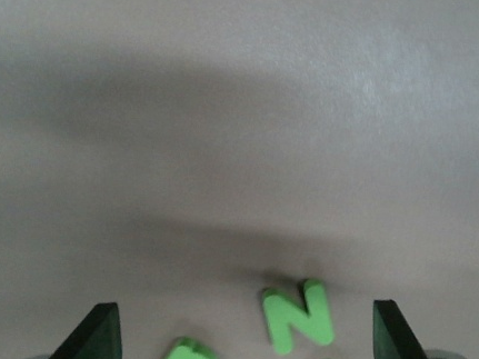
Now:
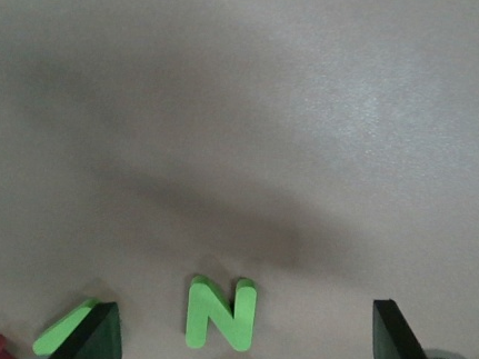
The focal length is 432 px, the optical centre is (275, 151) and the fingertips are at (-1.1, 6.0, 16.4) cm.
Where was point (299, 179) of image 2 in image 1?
[327, 175]
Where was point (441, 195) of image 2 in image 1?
[462, 147]
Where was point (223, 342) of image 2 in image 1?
[309, 342]
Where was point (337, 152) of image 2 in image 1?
[353, 141]
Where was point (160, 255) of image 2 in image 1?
[228, 281]
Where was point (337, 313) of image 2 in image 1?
[402, 286]
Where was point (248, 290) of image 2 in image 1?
[315, 289]
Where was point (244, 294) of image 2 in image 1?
[312, 293]
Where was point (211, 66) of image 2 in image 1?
[217, 104]
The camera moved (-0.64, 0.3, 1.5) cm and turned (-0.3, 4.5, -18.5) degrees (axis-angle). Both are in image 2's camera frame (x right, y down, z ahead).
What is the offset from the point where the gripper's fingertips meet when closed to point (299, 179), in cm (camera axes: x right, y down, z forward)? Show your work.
Same point in image 1: (327, 175)
Lens distortion: small
Corrected for the turn = (327, 175) rotated by (0.3, -4.5, 18.5) degrees = (284, 182)
Shift in x = 284 − 299 = -15 px
Pixels from centre = 284 − 275 = 9 px
Depth = (focal length × move right − pixels from centre × move ahead) ÷ shift = (432 × (-0.64) − 9 × 1.5) ÷ (-15) = (-276.48 − 13.5) ÷ (-15) = -289.98 ÷ (-15) = 19.3 cm
Right of the camera = (x − centre x) × depth ÷ focal length = (299 − 275) × 19.3 ÷ 432 = 1.1 cm
Down from the camera = (y − centre y) × depth ÷ focal length = (179 − 151) × 19.3 ÷ 432 = 1.3 cm
Offset = (right, down, depth) − fingertips = (1.1, 1.3, 19.3) − (-1.1, 6.0, 16.4) = (2.2, -4.7, 2.9) cm
Between the fingers? no
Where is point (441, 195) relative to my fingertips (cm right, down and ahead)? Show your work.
Same point in image 1: (462, 147)
Lens distortion: small
Corrected for the turn = (462, 147) rotated by (0.3, -4.5, 18.5) degrees = (416, 197)
Shift in x = 416 − 441 = -25 px
Pixels from centre = 416 − 275 = 141 px
Depth = (focal length × move right − pixels from centre × move ahead) ÷ shift = (432 × (-0.64) − 141 × 1.5) ÷ (-25) = (-276.48 − 211.5) ÷ (-25) = -487.98 ÷ (-25) = 19.5 cm
Right of the camera = (x − centre x) × depth ÷ focal length = (441 − 275) × 19.5 ÷ 432 = 7.5 cm
Down from the camera = (y − centre y) × depth ÷ focal length = (195 − 151) × 19.5 ÷ 432 = 2.0 cm
Offset = (right, down, depth) − fingertips = (7.5, 2.0, 19.5) − (-1.1, 6.0, 16.4) = (8.6, -4.0, 3.1) cm
Between the fingers? no
